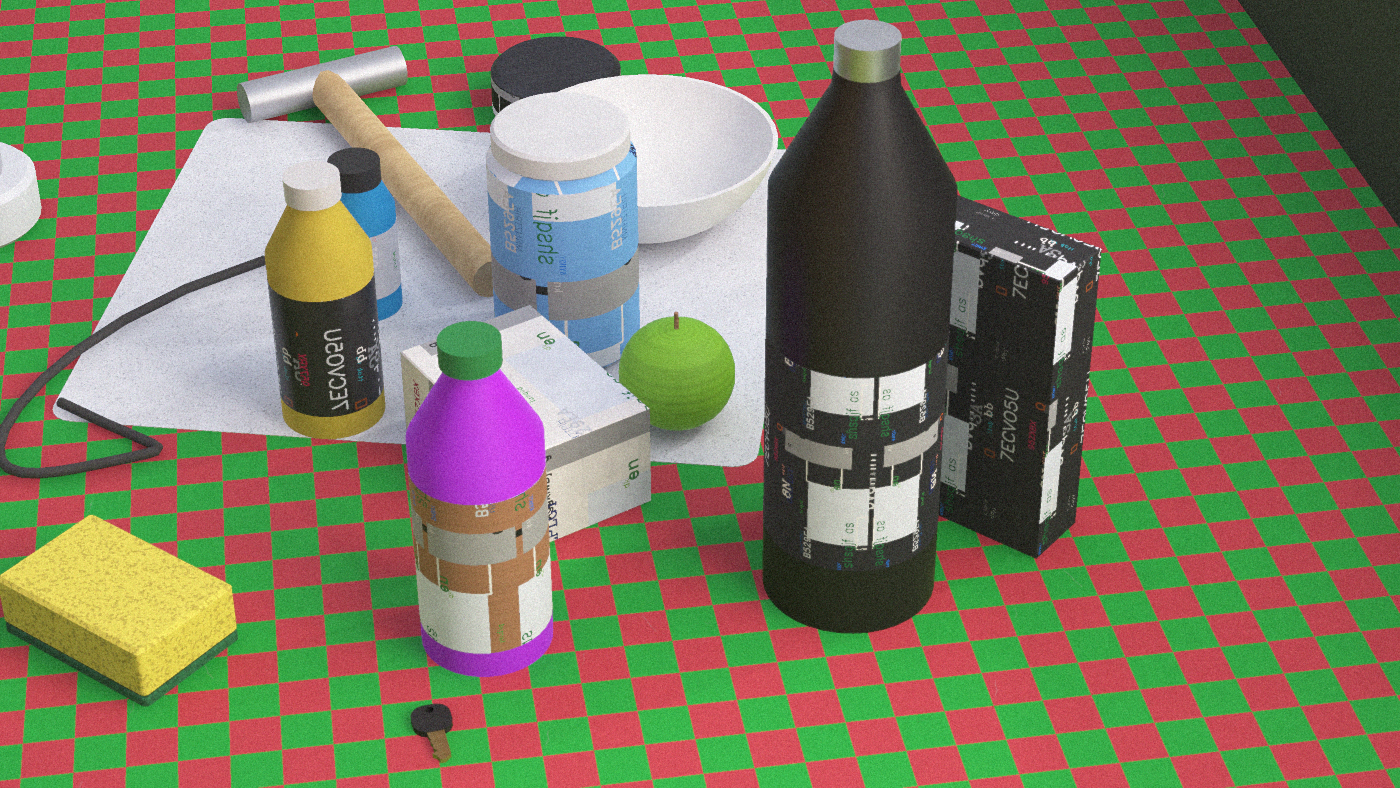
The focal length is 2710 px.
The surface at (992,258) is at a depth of one hundred thirty-two centimetres.
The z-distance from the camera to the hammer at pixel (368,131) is one hundred seventy-two centimetres.
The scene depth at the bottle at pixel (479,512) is one hundred twenty-seven centimetres.
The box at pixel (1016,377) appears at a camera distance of one hundred thirty-five centimetres.
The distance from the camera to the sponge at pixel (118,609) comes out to one hundred thirty-one centimetres.
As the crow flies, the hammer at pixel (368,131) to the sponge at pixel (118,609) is forty-nine centimetres.
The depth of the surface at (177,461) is one hundred forty-seven centimetres.
